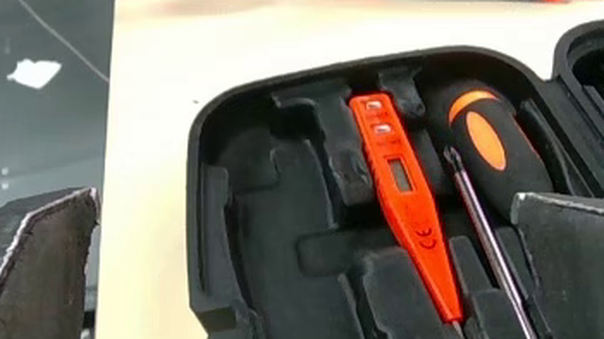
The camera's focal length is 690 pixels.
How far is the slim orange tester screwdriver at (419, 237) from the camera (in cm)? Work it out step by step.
Actual size ≈ 1.5 cm
Opposite edges: (401, 244), (442, 229)
Apparent size = √((442 - 401)² + (244 - 229)²) = 44 px
Depth = focal length · actual size / apparent size = 690 · 1.5 / 44 = 23.5 cm
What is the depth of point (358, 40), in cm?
34.4
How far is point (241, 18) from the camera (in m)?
0.366
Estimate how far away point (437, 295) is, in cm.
21.7
